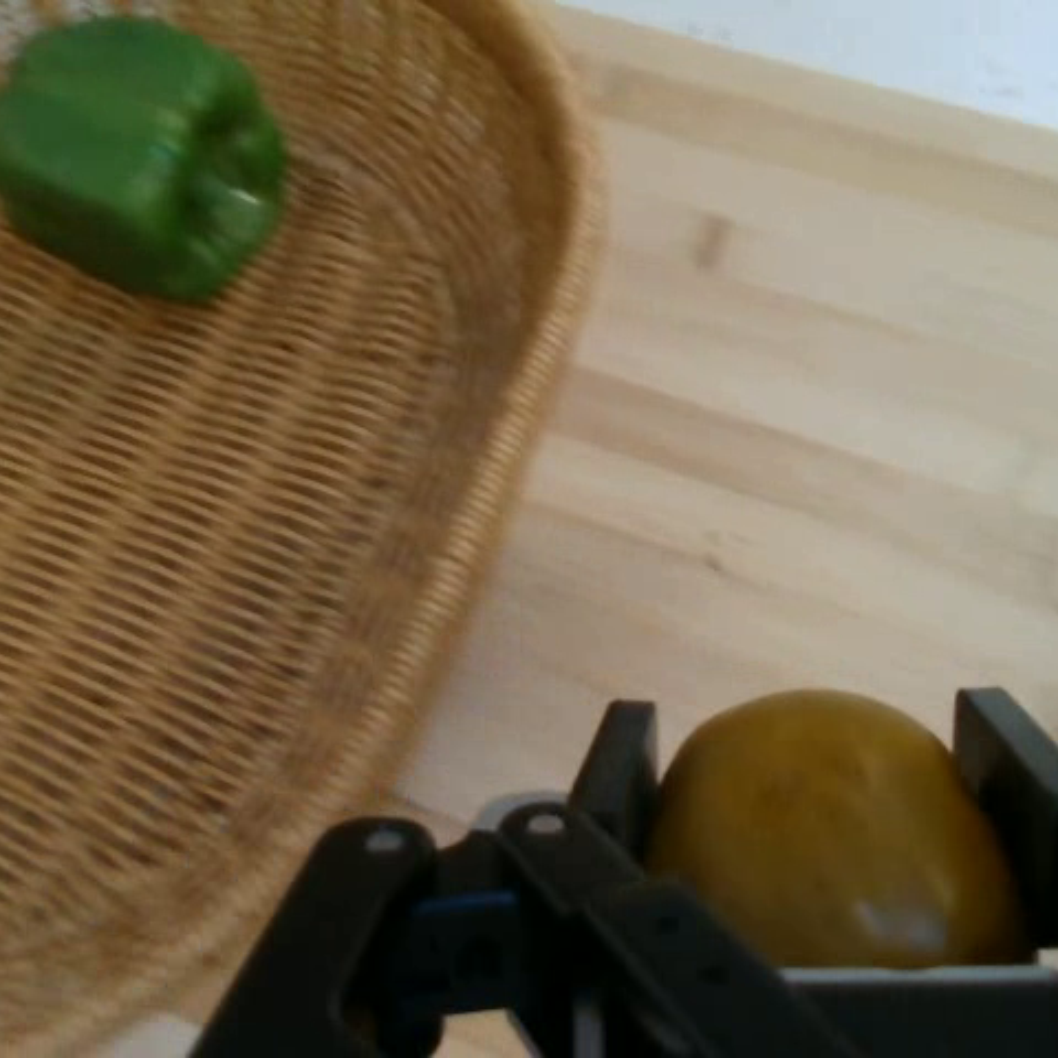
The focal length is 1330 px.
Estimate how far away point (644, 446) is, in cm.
39.6
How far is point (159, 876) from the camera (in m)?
0.340
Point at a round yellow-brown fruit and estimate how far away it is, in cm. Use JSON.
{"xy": [834, 829], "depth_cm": 15.1}
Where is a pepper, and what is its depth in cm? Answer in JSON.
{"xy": [137, 150], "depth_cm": 36.2}
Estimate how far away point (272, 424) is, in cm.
39.3
